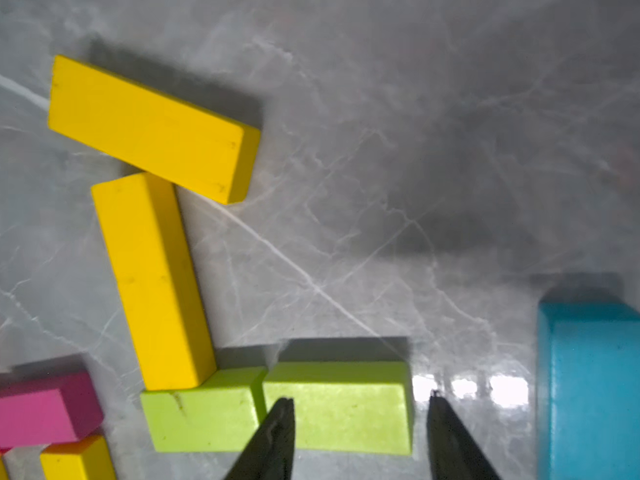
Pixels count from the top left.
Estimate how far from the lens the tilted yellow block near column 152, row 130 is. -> Approximately 0.139 metres.
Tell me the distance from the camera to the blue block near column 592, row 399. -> Approximately 0.104 metres.
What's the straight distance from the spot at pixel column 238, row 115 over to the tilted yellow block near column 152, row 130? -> Approximately 0.035 metres.
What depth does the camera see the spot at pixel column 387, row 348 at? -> Approximately 0.139 metres.
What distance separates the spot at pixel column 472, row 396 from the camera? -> Approximately 0.131 metres.
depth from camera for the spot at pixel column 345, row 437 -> Approximately 0.136 metres.
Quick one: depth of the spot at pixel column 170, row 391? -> Approximately 0.159 metres.
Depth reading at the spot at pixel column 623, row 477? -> Approximately 0.106 metres.
